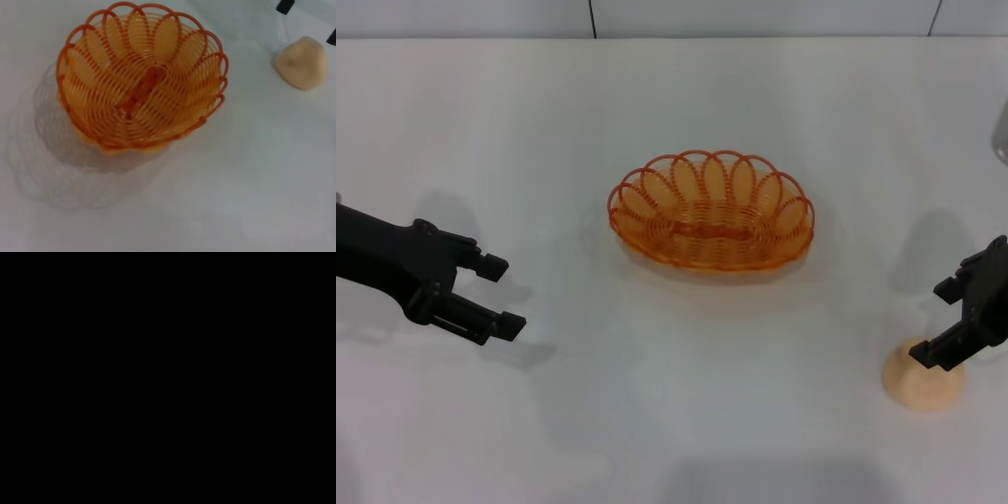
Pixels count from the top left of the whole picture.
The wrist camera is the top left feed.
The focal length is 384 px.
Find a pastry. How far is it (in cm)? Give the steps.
Pixel: (301, 63)
Opposite edges: (291, 44), (315, 87)
Size in the image = √((315 − 291)² + (87 − 44)²) = 49 px
Real size ≈ 5.6 cm
Distance from the camera = focal length × real size / size in the image = 384 × 5.6 / 49 = 43.9 cm
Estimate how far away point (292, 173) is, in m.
0.356
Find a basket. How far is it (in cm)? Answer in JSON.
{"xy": [142, 78], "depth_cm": 35.5}
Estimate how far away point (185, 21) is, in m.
0.428
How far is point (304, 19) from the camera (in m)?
0.545
